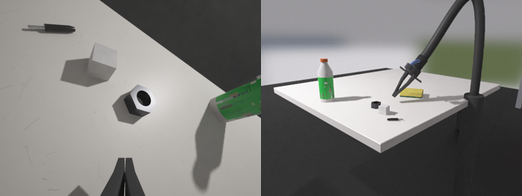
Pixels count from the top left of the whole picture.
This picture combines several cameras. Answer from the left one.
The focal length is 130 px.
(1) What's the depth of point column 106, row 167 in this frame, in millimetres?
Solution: Around 138 mm.
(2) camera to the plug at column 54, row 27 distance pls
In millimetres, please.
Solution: The depth is 169 mm.
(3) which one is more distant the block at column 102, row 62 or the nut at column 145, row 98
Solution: The nut sits farther back.
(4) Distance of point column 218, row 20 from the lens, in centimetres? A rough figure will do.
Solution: That's 51 cm.
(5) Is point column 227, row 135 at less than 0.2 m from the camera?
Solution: Nope.
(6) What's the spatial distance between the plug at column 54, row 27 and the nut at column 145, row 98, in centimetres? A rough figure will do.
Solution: My estimate is 16 cm.
